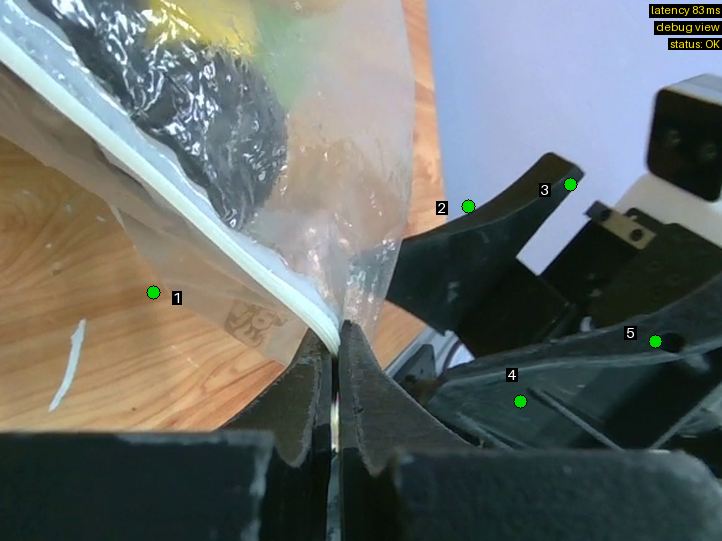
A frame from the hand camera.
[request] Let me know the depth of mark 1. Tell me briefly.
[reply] 22.8 cm from the camera.
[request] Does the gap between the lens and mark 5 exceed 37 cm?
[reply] Nope
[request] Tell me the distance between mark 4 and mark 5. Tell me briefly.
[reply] Close to 4.6 cm.
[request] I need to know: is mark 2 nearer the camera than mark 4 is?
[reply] Nope
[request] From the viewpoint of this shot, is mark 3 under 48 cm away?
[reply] Yep
